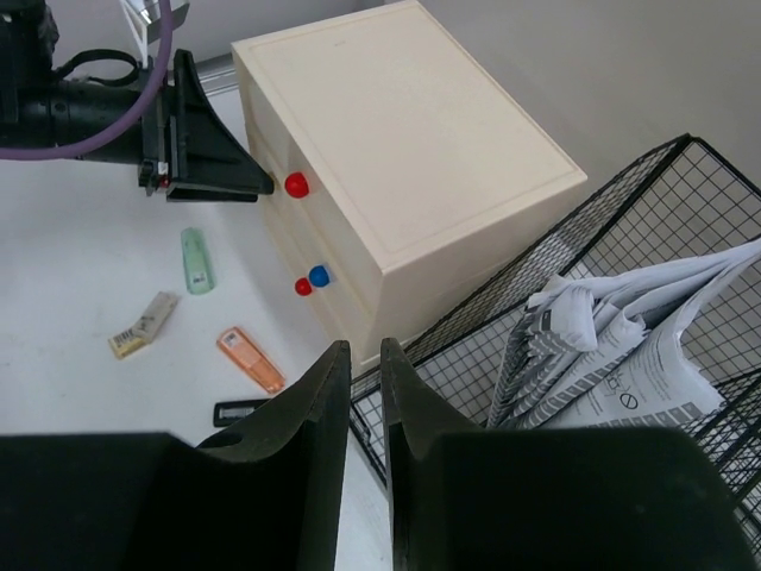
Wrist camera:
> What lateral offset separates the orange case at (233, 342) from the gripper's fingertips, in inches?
Left 5.7 inches
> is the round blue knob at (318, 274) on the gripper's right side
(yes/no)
No
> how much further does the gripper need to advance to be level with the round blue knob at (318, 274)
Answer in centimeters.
18.5 centimeters
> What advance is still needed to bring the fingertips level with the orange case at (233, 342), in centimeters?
18.5 centimeters
